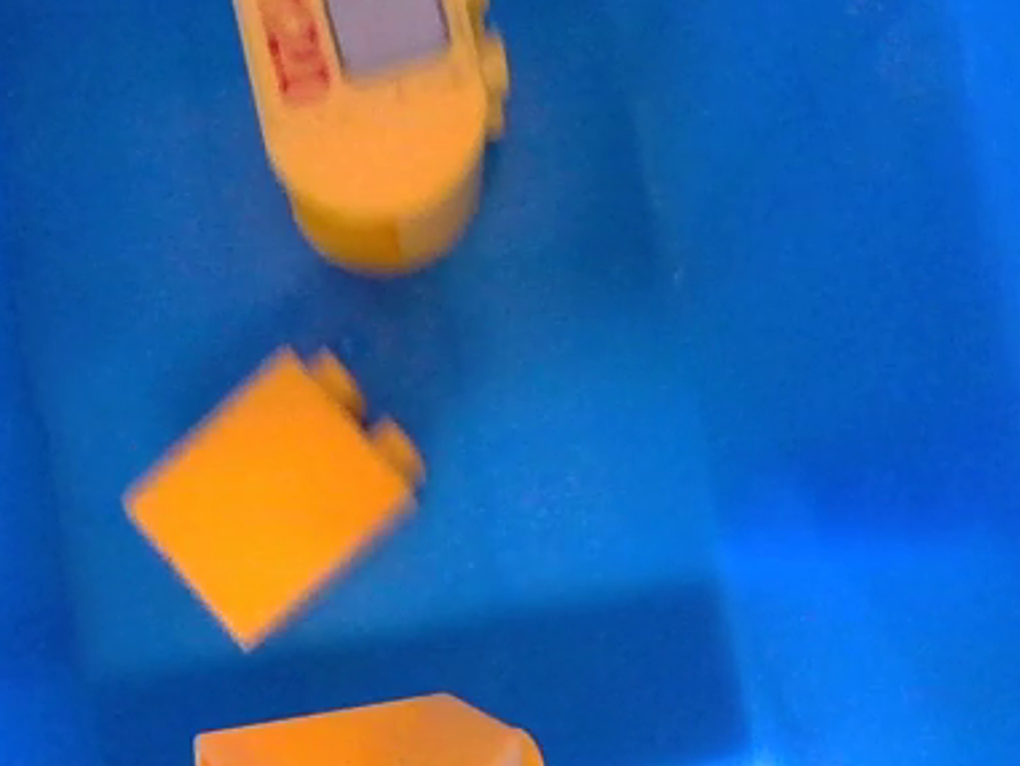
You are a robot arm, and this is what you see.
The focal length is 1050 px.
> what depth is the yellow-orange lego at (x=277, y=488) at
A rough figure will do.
The distance from the camera to the yellow-orange lego at (x=277, y=488) comes out to 7 inches.
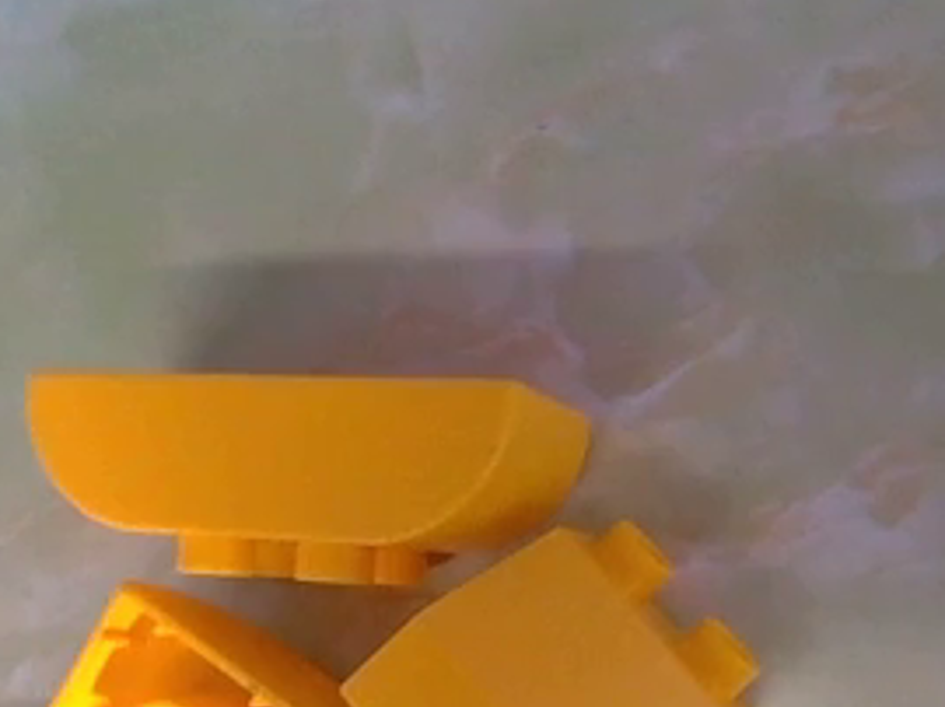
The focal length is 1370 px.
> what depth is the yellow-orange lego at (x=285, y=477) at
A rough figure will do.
The distance from the camera to the yellow-orange lego at (x=285, y=477) comes out to 6 inches.
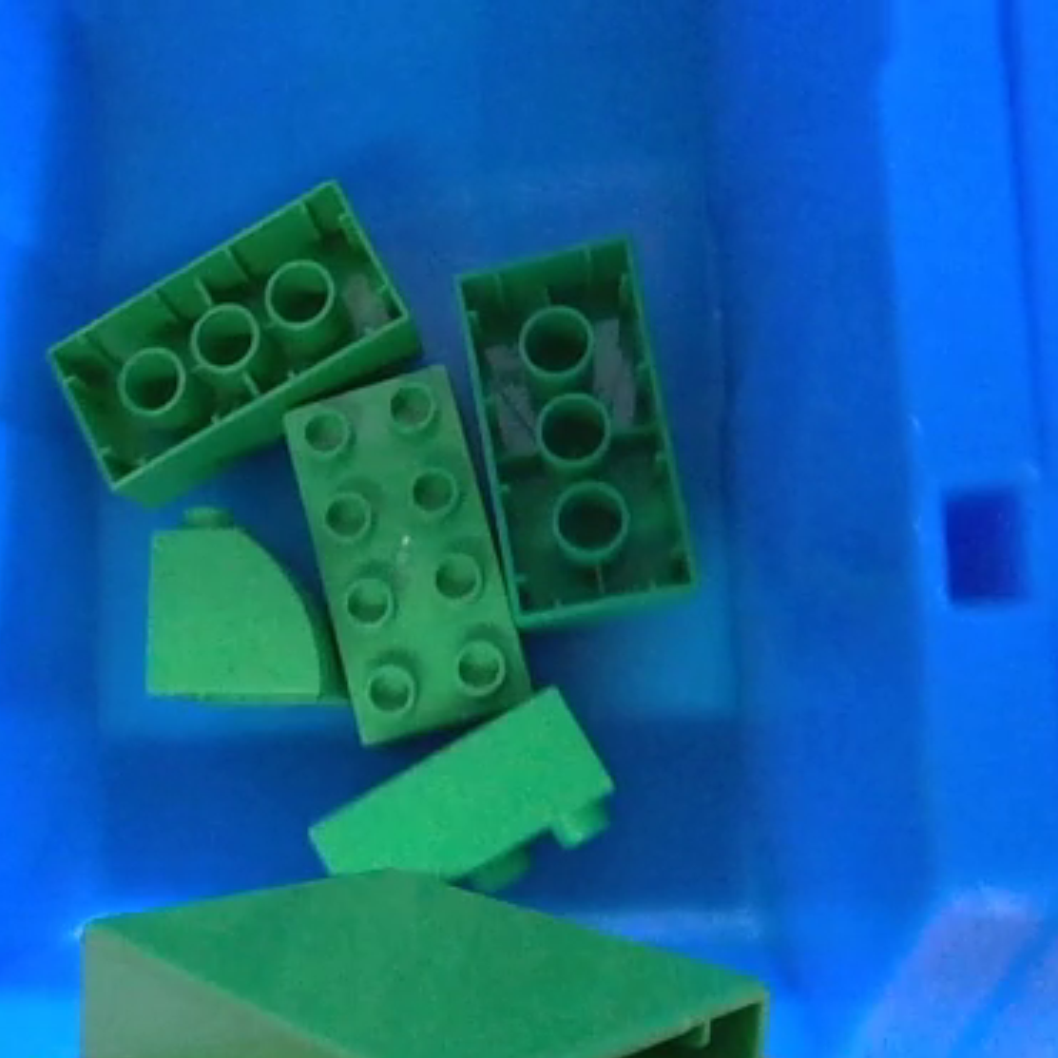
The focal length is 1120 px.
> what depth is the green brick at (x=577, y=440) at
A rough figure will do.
The distance from the camera to the green brick at (x=577, y=440) comes out to 8 inches.
